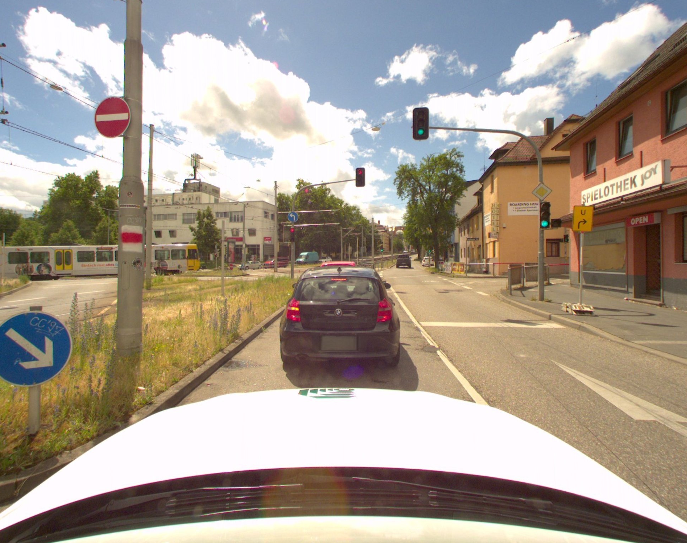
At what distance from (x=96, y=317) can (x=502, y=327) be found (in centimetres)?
1042

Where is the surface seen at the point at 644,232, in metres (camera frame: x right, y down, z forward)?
(9.49, -1.24, 11.58)

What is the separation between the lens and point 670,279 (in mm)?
10223

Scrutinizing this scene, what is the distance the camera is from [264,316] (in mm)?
8329

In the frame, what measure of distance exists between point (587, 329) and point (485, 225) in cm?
2595

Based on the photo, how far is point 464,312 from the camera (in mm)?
9962

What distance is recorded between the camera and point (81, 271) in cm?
3360

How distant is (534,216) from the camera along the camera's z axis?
2665cm

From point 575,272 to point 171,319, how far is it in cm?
1609

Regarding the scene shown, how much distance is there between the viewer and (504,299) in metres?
12.3

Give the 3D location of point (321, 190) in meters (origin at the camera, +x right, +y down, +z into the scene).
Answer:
(-5.08, -17.57, 74.95)

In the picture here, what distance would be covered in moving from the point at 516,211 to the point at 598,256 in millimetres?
13848

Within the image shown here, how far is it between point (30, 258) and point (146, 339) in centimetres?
3824

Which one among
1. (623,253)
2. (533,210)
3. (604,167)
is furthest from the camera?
(533,210)

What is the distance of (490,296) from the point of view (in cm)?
1379

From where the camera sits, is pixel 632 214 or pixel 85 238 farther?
pixel 85 238

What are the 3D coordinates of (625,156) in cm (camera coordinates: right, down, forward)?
(931, -381, 1197)

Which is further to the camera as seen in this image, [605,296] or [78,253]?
[78,253]

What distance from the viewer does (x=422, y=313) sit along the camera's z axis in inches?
388

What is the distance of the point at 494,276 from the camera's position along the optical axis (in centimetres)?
2569

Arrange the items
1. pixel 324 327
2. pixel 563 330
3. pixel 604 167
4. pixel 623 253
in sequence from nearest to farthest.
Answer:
pixel 324 327, pixel 563 330, pixel 623 253, pixel 604 167

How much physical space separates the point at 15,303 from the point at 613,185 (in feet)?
68.9
